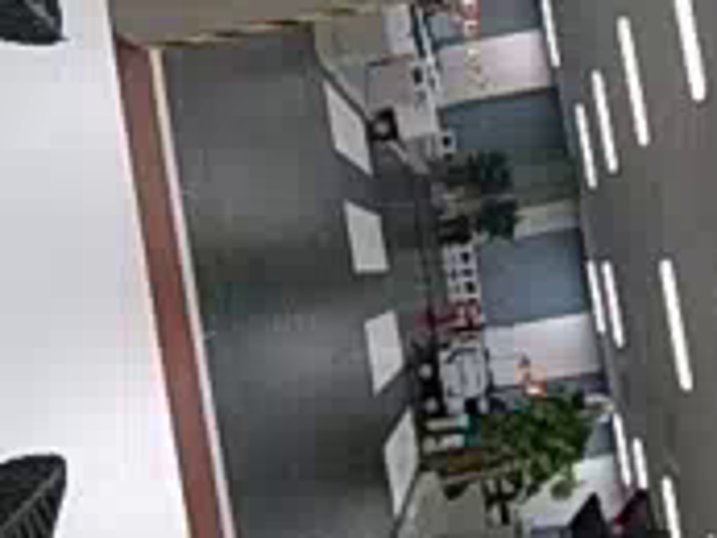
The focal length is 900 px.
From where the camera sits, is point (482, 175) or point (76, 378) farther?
point (482, 175)

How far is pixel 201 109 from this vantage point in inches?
144.45

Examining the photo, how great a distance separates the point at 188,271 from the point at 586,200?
6123 mm

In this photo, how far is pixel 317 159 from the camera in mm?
5986

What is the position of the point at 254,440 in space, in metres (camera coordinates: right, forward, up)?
(-0.407, 3.655, -0.687)

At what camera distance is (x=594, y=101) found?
8577 mm

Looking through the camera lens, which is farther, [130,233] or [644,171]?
[644,171]

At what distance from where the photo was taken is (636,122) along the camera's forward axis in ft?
25.913

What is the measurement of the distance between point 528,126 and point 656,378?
8.947 feet

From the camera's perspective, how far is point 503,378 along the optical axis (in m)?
8.835

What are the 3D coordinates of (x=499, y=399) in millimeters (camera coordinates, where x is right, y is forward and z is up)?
(1398, 8824, -1280)

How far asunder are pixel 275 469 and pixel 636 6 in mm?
5767

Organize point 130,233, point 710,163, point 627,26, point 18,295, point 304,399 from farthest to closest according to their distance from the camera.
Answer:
1. point 627,26
2. point 710,163
3. point 304,399
4. point 130,233
5. point 18,295

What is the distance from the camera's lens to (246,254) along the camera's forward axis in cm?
395.6

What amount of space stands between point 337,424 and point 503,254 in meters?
3.994

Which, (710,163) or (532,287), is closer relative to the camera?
(710,163)

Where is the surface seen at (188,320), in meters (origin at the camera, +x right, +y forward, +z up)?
(-0.574, 3.123, -0.176)

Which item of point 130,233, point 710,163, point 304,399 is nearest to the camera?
point 130,233

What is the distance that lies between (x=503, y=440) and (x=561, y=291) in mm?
1551

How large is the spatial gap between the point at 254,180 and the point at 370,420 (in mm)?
2577

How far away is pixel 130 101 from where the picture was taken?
9.650 feet

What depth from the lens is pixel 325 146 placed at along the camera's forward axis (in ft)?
21.119

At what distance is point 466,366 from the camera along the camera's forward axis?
348.41 inches
